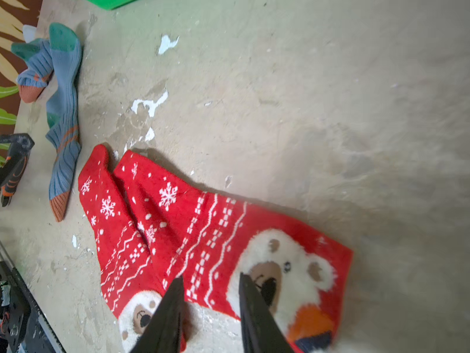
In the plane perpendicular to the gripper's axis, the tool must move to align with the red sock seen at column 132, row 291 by 0.072 m to the left and 0.085 m down.
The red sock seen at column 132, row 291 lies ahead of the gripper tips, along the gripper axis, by 0.058 m.
